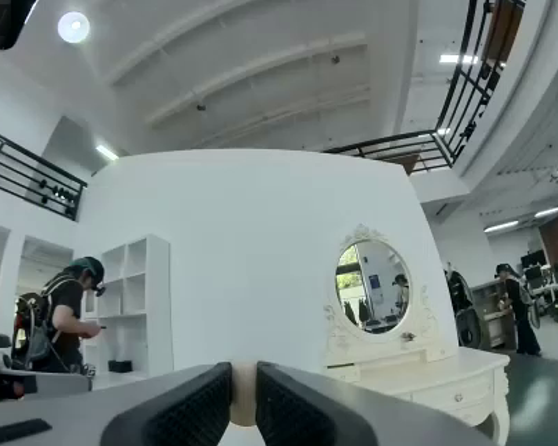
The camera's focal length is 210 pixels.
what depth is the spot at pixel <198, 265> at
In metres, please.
approx. 1.56 meters
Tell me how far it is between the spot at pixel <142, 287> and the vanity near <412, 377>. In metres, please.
approx. 1.87 meters
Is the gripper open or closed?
Closed around a beige object
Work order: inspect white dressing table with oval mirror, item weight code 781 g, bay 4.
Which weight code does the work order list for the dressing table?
The work order lists a weight code of 781 g.
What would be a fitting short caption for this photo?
A gripper's view of a bright white room with a mirrored dressing table and people at work.
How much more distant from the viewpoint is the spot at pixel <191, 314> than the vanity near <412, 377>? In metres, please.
approx. 0.63 meters
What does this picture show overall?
A wide-angle view from a gripper shows a high-ceilinged white room with an ornate white dressing table and oval mirror, a white shelf unit, and people wearing dark clothes and headgear.
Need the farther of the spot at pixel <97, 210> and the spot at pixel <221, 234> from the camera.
the spot at pixel <97, 210>
